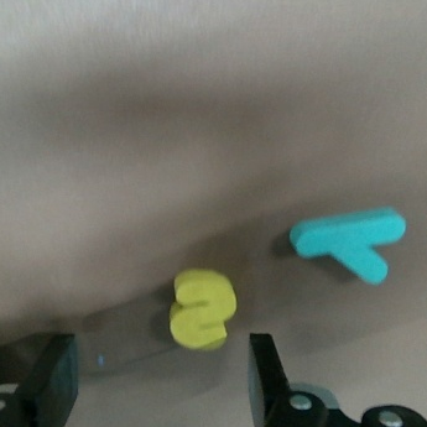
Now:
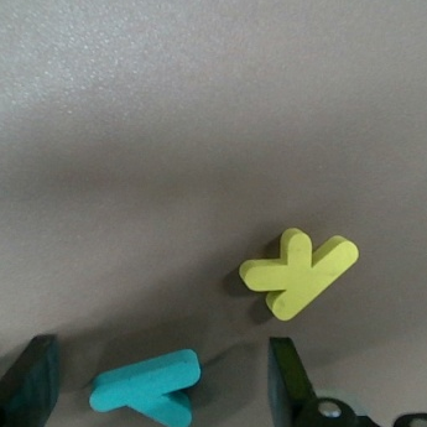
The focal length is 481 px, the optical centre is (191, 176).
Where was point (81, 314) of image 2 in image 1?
[292, 159]
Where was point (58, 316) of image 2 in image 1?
[271, 158]
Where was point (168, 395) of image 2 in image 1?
[369, 248]
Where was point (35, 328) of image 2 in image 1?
[246, 168]
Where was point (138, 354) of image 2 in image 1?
[339, 207]
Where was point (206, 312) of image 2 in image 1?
[413, 172]
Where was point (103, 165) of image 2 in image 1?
[343, 2]
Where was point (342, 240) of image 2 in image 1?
out of view
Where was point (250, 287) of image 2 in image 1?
out of view
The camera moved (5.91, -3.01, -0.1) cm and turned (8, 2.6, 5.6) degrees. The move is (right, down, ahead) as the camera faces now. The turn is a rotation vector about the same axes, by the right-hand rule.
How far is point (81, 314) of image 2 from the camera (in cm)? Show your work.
In image 1: (292, 159)
Lens distortion: small
Corrected for the turn = (292, 159) rotated by (-8, -2.6, -5.6) degrees = (271, 217)
Disparity in x = 271 - 81 = 190 px
Pixels from centre = 271 - 191 = 80 px
Depth = (focal length * move right - pixels from centre * move ahead) / disparity = (481 * 5.91 - 80 * (-0.1)) / 190 = (2842.71 - (-8)) / 190 = 2850.71 / 190 = 15.0 cm
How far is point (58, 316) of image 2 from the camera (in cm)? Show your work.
In image 1: (271, 158)
Lens distortion: small
Corrected for the turn = (271, 158) rotated by (-8, -2.6, -5.6) degrees = (250, 218)
Disparity in x = 250 - 58 = 192 px
Pixels from centre = 250 - 191 = 59 px
Depth = (focal length * move right - pixels from centre * move ahead) / disparity = (481 * 5.91 - 59 * (-0.1)) / 192 = (2842.71 - (-5.9)) / 192 = 2848.61 / 192 = 14.8 cm
